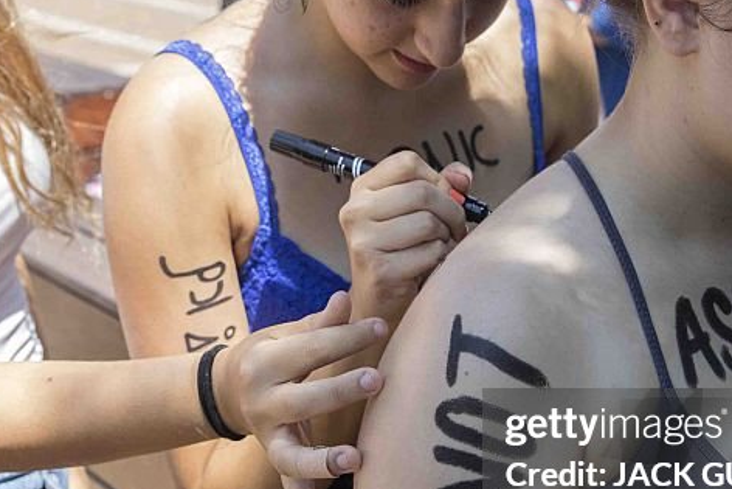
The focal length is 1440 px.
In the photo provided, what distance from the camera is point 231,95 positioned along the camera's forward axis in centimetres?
168

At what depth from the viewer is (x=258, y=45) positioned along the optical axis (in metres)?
1.75

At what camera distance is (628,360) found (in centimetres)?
128

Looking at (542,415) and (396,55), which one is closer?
(542,415)

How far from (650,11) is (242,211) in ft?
1.83

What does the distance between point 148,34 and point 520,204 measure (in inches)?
374

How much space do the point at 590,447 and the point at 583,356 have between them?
82mm

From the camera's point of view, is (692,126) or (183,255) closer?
(692,126)

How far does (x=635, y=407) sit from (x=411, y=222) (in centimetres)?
26

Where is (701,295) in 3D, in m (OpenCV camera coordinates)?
(0.31, 0.05, 1.35)

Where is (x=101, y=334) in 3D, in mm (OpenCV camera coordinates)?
(-521, 177, 2822)

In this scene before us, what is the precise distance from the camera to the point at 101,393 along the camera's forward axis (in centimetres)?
142

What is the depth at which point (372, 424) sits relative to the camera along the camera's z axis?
1293 millimetres

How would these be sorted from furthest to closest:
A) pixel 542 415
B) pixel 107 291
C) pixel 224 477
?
pixel 107 291 > pixel 224 477 > pixel 542 415

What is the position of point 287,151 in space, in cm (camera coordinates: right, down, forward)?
(-8, -10, 155)

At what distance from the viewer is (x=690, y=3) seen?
4.25 feet

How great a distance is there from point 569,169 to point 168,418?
0.46 meters

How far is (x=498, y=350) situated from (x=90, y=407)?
427 mm

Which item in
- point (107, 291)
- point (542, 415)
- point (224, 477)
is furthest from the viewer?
point (107, 291)

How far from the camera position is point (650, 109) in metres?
1.38

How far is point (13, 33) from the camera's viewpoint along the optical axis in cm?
206

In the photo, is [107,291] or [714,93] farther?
[107,291]

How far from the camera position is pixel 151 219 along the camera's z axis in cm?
162
